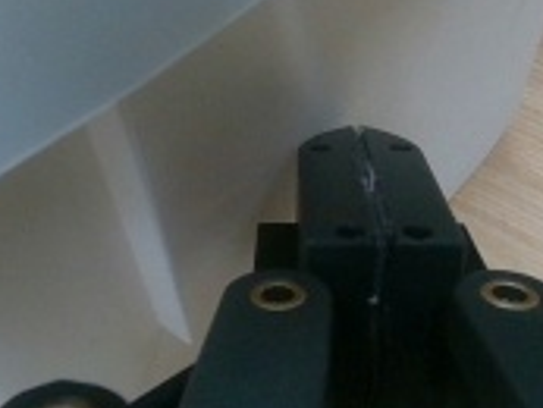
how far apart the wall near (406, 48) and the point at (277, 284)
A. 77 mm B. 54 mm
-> B. 54 mm
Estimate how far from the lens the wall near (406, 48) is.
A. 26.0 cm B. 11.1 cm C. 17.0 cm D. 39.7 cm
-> B. 11.1 cm
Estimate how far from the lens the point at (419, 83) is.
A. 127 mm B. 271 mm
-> A. 127 mm
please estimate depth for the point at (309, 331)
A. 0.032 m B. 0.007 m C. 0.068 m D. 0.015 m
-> C. 0.068 m
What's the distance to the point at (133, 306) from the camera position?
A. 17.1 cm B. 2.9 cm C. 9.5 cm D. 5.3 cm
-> C. 9.5 cm
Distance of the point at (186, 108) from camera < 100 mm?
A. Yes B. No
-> A. Yes
